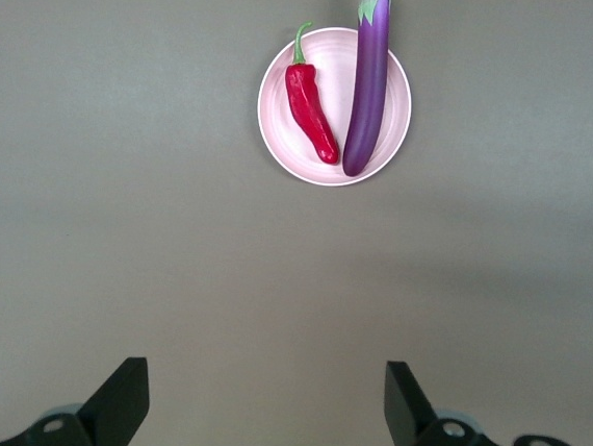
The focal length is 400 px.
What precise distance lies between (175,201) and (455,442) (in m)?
0.536

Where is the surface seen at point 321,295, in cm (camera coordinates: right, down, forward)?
(3.8, 10.8, 60.0)

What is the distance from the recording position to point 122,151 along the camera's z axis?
1.873ft

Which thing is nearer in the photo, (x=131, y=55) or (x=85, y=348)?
(x=131, y=55)

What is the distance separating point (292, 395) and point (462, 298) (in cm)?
30.2

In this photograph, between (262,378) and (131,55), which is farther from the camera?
(262,378)

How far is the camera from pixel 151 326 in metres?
0.623

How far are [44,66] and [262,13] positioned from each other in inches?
12.20

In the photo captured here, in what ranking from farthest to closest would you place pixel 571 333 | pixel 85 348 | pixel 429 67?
1. pixel 85 348
2. pixel 571 333
3. pixel 429 67

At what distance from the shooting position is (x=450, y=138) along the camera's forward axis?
55.0cm

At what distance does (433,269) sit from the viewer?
0.585 meters

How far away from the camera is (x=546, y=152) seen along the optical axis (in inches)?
21.54

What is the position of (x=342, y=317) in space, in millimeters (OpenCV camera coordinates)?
(70, 142, 606)

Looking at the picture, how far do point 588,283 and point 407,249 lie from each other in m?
0.266

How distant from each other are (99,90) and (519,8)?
1.853 ft

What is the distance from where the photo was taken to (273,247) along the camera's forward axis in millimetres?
589

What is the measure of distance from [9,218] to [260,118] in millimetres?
411

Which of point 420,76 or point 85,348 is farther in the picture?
point 85,348

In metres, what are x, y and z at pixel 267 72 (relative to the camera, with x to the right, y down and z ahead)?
(-0.037, -0.191, 0.517)

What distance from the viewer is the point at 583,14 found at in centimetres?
51.5

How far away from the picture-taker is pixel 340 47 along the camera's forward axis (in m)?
0.525

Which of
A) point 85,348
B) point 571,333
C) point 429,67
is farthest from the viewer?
point 85,348

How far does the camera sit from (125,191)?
582 millimetres
